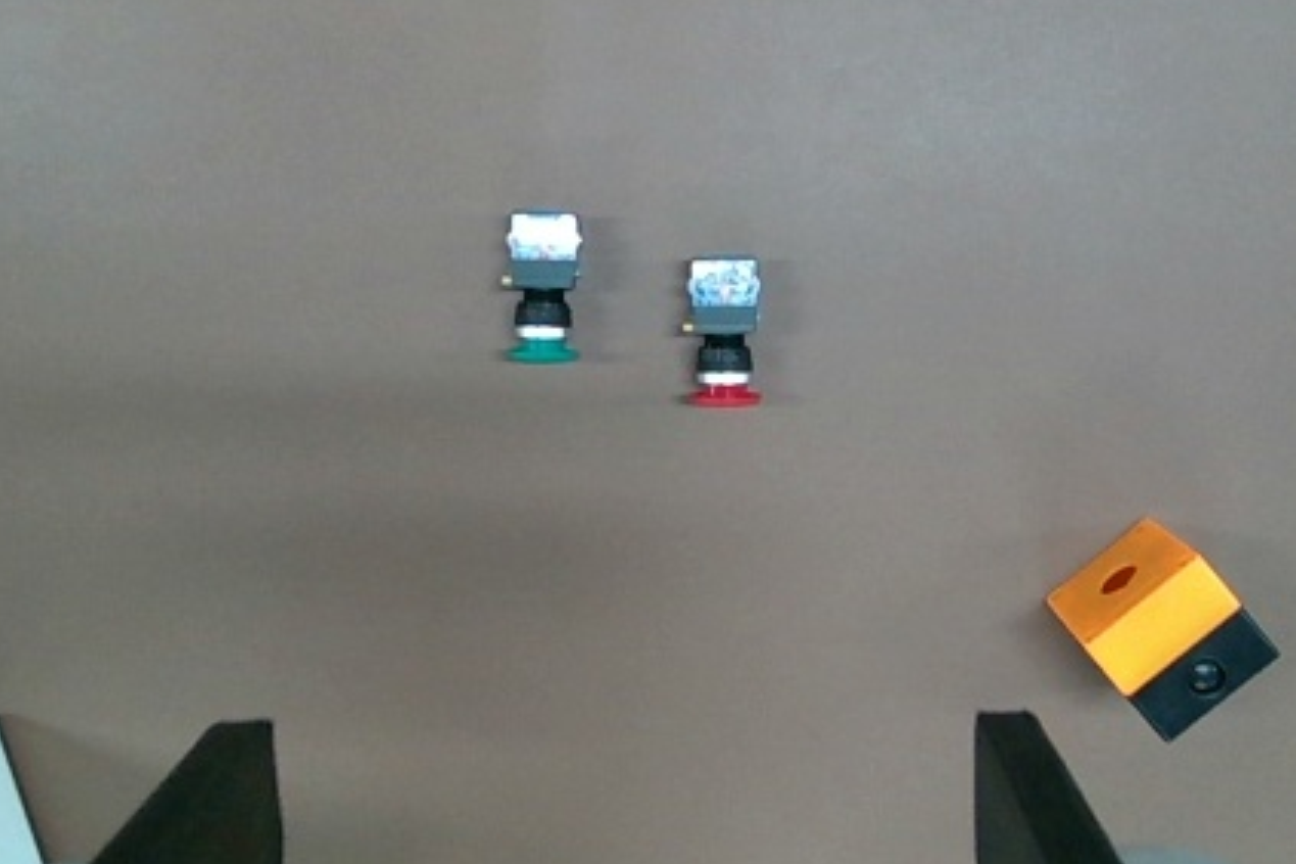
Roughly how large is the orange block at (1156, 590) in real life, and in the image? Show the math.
Physical size: about 7.0 cm
Endpoints: (1087, 648), (1200, 555)
Size in the image = sqrt((1200 - 1087)^2 + (648 - 555)^2) = 146 px
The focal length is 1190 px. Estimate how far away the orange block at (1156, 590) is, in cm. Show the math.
Depth = focal length * physical size / size in the image = 1190 * 7.0 / 146 = 57.1 cm
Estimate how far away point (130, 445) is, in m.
0.649
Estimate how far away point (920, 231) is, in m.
0.628
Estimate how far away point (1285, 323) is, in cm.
62.8
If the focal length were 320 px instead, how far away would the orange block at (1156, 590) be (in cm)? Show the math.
Depth = focal length * physical size / size in the image = 320 * 7.0 / 146 = 15.3 cm
